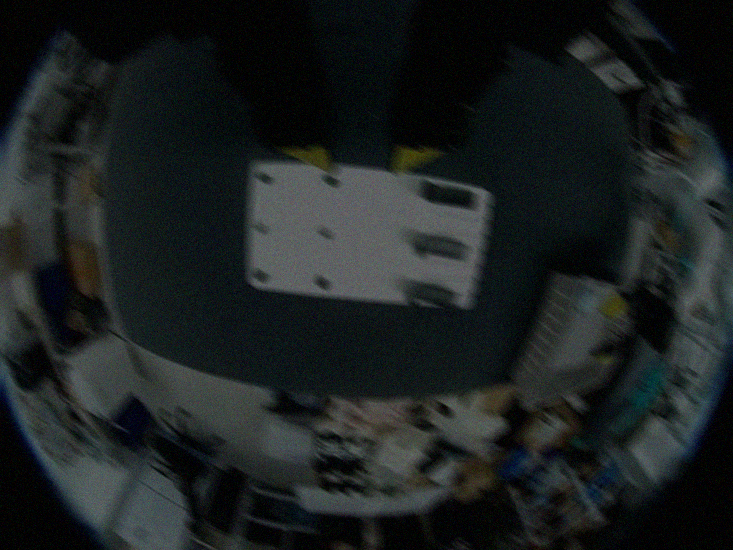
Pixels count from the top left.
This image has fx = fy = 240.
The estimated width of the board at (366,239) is 15.8 cm.
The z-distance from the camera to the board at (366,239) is 28.5 cm.
